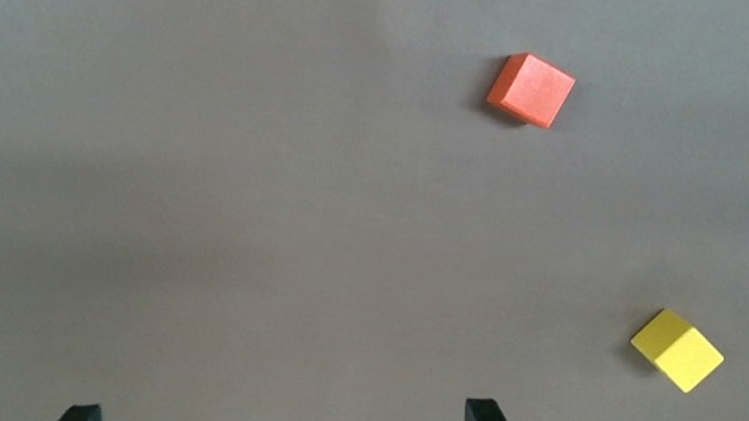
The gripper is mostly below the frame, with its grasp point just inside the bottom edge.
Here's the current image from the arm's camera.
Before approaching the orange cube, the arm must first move 184 millimeters to the right and 110 millimeters up.
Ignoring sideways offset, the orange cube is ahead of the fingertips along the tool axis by 370 millimeters.
